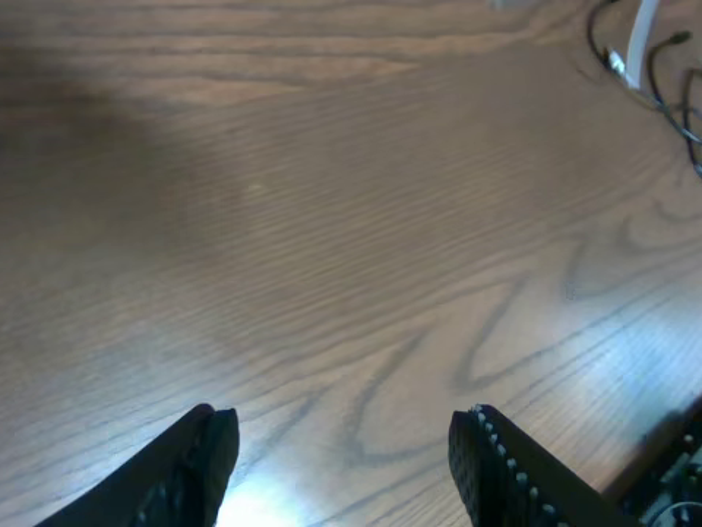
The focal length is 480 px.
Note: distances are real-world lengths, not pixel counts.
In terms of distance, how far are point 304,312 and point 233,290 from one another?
4.5cm

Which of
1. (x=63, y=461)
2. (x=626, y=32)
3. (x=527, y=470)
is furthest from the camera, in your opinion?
(x=626, y=32)

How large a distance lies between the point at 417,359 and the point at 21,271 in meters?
0.233

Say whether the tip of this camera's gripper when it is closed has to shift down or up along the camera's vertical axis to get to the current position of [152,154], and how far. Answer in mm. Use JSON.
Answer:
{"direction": "up", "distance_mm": 93}

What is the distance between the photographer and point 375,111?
1.096 feet

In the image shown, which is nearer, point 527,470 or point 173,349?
point 527,470

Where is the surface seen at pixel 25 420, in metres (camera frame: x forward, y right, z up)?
(0.214, -0.150, -0.072)

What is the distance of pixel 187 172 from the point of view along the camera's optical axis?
265 millimetres

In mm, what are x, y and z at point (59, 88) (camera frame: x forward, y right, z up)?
(240, -150, 90)

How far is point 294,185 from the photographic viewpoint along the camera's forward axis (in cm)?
29.6

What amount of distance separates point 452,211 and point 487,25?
17.6 centimetres

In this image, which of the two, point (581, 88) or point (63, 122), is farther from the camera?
point (581, 88)

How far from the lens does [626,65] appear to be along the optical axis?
49.7 centimetres

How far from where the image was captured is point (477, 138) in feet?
1.240

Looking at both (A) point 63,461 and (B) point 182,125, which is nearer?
(A) point 63,461

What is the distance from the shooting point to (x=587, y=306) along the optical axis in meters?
0.412

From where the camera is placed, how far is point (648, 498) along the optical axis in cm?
38.6

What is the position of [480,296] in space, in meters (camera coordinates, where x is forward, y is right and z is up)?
(0.356, 0.097, -0.025)

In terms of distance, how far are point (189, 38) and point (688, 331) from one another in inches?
20.63

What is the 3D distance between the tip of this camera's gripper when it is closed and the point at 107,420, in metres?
0.184

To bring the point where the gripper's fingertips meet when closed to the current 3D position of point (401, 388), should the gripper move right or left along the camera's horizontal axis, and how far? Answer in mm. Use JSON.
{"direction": "right", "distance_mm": 35}

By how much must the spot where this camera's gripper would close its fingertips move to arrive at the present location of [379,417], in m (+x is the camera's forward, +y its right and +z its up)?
(0.206, 0.020, -0.064)

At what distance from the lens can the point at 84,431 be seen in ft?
0.737

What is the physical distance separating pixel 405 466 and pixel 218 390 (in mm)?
133

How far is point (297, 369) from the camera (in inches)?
11.03

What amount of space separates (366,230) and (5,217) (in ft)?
0.651

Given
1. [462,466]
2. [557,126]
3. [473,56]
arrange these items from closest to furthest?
1. [462,466]
2. [473,56]
3. [557,126]
